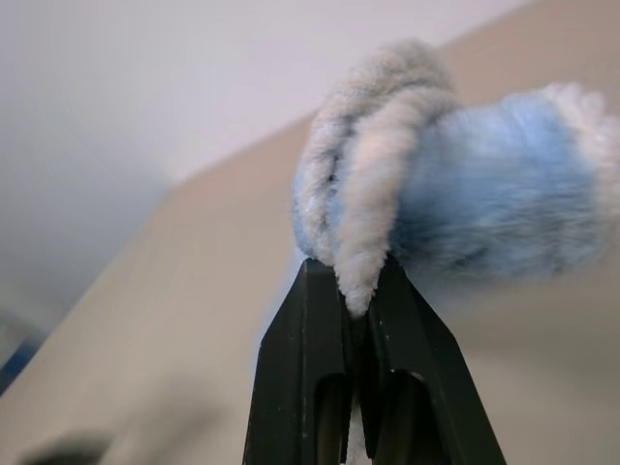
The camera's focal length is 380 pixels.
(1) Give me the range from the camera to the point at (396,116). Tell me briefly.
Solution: Maybe 7.5 cm.
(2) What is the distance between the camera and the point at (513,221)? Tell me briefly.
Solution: 7.7 cm or so.
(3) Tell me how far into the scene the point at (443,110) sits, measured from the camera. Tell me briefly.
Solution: Depth: 8.1 cm.
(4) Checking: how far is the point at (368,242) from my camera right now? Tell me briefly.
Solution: It's about 6.8 cm away.
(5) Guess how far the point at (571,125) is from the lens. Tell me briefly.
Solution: Approximately 7.4 cm.
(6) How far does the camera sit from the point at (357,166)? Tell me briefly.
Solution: Close to 7.1 cm.
